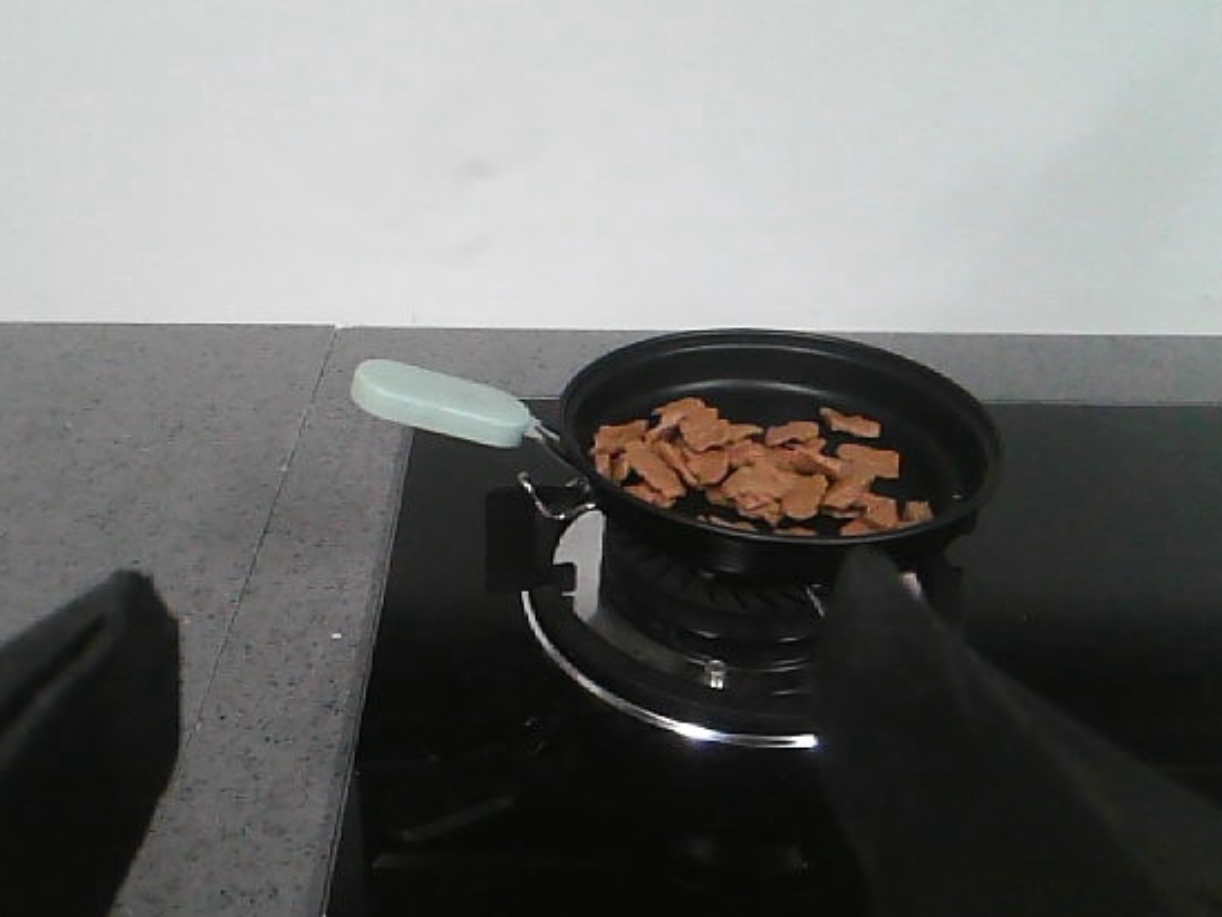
Physically, the pale green handle at (442, 402) is about 67 millimetres in length.
A string stretched from the meat at (761, 462) to the black frying pan at (939, 436) would measure 72 millimetres.
Between the pale green handle at (442, 402) and the grey counter at (34, 487), the one that lies farther from the camera is the grey counter.
